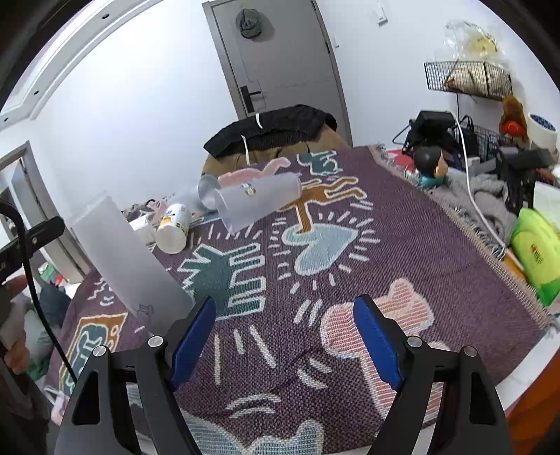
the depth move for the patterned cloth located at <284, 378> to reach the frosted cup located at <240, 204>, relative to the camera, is farther
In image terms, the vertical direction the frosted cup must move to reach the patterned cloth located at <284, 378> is down.
